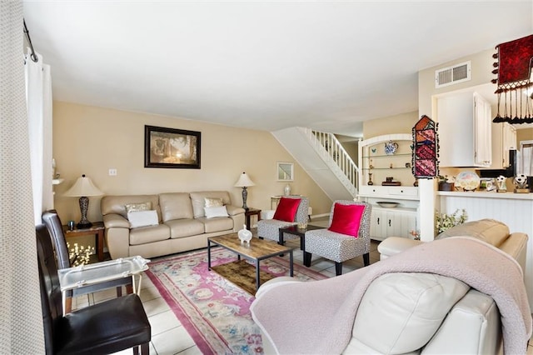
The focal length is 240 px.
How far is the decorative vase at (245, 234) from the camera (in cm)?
310.7
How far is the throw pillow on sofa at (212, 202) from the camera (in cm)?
478.1
